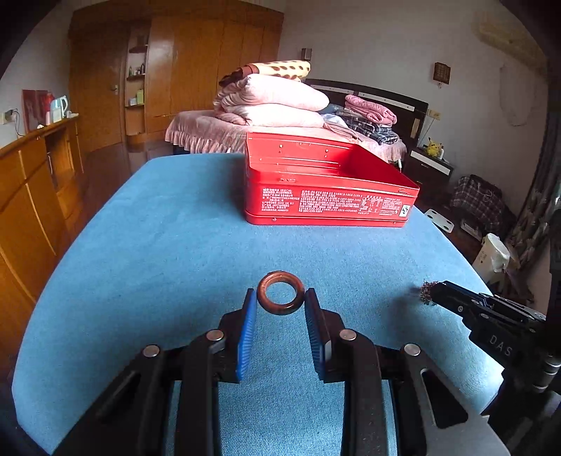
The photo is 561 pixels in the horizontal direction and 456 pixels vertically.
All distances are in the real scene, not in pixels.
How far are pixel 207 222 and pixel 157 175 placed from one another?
20.2 centimetres

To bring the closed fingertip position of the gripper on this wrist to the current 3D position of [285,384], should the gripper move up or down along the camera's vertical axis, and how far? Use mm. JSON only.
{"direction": "down", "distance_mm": 61}

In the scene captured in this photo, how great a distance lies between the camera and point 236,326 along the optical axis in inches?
3.45

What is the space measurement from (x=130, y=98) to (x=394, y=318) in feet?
12.381

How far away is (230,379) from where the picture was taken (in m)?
0.067

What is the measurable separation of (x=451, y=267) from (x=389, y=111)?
1.794m

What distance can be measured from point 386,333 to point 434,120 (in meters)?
2.651

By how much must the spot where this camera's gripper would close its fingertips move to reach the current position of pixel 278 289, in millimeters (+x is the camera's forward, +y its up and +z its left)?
(54, -9, 1)

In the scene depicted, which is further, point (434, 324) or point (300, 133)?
point (300, 133)

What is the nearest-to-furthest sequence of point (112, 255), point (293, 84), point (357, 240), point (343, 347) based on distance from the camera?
point (343, 347) < point (112, 255) < point (357, 240) < point (293, 84)

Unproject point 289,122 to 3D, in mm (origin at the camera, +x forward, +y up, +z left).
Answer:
(1186, 712, -53)

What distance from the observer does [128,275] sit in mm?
169

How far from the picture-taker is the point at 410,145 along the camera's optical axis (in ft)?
6.568

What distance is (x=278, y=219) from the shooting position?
0.257 m

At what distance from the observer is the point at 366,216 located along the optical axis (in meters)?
0.275

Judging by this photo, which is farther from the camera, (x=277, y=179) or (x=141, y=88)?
(x=141, y=88)

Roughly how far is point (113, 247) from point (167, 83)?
3.387 meters

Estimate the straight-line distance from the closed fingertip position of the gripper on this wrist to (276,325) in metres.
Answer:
0.040

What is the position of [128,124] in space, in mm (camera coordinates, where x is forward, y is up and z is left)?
(2374, 1782, 2372)

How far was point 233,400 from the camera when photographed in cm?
10.6

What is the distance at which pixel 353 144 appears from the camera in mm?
431

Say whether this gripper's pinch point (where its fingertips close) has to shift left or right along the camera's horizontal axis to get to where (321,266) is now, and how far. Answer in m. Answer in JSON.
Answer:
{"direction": "right", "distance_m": 0.041}

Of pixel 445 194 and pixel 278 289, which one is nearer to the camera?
pixel 278 289

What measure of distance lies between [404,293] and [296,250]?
125 mm

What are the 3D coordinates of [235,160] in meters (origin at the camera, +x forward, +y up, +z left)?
(0.434, 0.168, 0.096)

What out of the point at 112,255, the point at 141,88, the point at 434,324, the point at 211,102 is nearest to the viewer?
the point at 434,324

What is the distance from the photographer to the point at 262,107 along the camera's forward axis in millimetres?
1054
